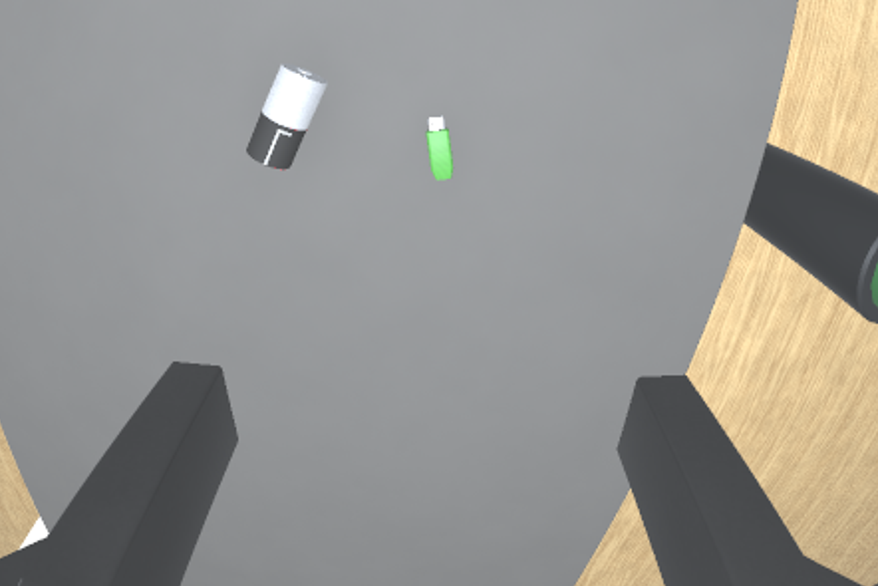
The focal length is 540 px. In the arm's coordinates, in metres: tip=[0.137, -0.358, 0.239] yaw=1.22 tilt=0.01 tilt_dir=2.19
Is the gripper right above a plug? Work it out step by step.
Plug: at (439, 147)
Going straight down, the gripper lands at: (433, 142)
Error right in the picture: about 0.003 m
Error up in the picture: about -0.002 m
Picture right, in the arm's axes = (cos(yaw), sin(yaw)) = (cos(1.22), sin(1.22)) = (0.344, 0.939)
Picture up, in the arm's axes = (-sin(yaw), cos(yaw)) = (-0.939, 0.344)
Move = error right * picture right + error up * picture up = 0.003 * (0.344, 0.939) + (-0.002) * (-0.939, 0.344) = (0.003, 0.002) m
Target = tip + move = (0.137, -0.358) + (0.003, 0.002) = (0.140, -0.356) m
Length of the move = sqrt(0.003^2 + 0.002^2) = 0.004 m
Lined up (within 0.02 m)? 0.004 < 0.02, so yes
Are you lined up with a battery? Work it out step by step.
Battery: at (285, 116)
Going straight down, the gripper lands at: (433, 142)
Error right in the picture: about -0.075 m
Error up in the picture: about 0.017 m
Picture right, in the arm's axes = (cos(yaw), sin(yaw)) = (cos(1.22), sin(1.22)) = (0.344, 0.939)
Picture up, in the arm's axes = (-sin(yaw), cos(yaw)) = (-0.939, 0.344)
Move = error right * picture right + error up * picture up = -0.075 * (0.344, 0.939) + 0.017 * (-0.939, 0.344) = (-0.042, -0.065) m
Target = tip + move = (0.137, -0.358) + (-0.042, -0.065) = (0.095, -0.423) m
Length of the move = sqrt((-0.042)^2 + (-0.065)^2) = 0.077 m
Lined up (within 0.02 m)? 0.077 >= 0.02, so no
